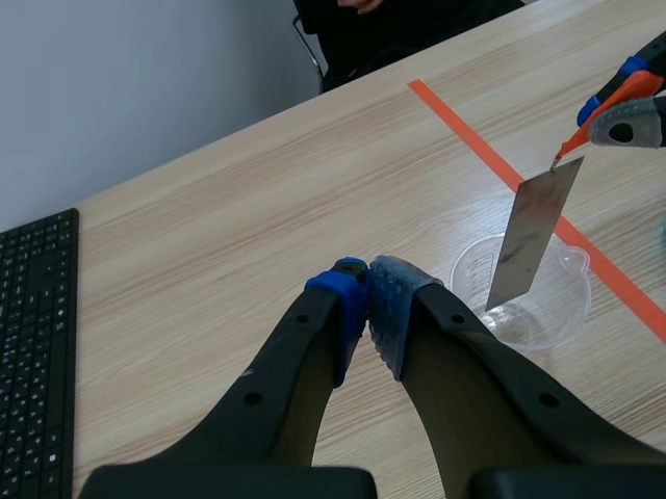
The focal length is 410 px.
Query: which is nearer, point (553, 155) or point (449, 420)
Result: point (449, 420)
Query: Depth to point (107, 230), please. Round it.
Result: 56 centimeters
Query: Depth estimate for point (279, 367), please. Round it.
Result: 7 centimeters
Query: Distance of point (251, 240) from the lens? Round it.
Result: 49 centimeters
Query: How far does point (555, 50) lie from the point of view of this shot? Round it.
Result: 57 centimeters
